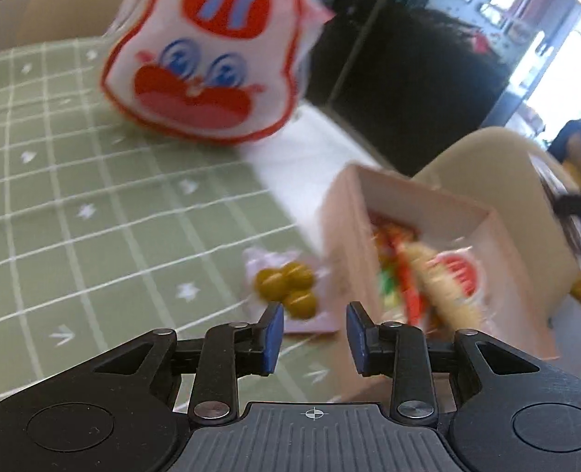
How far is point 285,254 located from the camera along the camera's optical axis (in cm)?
29.2

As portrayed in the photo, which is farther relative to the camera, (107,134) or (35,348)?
(107,134)

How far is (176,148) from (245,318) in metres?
0.20

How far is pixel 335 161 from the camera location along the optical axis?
41.1 centimetres

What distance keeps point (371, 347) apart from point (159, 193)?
0.804 ft

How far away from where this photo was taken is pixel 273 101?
32.7cm

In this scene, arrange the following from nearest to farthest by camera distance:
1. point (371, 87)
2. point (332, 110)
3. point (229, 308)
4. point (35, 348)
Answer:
point (35, 348)
point (229, 308)
point (371, 87)
point (332, 110)

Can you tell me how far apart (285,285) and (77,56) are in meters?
0.41

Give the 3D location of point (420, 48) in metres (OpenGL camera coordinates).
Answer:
(0.750, 1.099, -1.700)

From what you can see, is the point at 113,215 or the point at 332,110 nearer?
the point at 113,215

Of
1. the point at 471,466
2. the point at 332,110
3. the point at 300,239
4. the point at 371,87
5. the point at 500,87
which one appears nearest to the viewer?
the point at 471,466

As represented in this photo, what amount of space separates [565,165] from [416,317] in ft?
6.77

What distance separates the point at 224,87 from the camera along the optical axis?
30.0 cm

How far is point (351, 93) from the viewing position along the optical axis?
220.7cm

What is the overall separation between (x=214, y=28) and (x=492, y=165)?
1.886 ft

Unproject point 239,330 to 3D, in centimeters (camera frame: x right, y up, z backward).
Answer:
(-1.6, -2.9, -10.2)

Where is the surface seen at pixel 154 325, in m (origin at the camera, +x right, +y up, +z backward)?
(-0.091, -0.060, -0.212)

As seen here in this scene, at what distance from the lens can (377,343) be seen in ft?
0.34

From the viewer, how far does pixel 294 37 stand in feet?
0.96

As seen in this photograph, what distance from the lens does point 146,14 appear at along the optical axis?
0.25 metres

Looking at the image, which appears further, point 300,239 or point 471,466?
point 300,239

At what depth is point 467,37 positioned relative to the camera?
1.57 m

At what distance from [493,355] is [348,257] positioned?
183mm
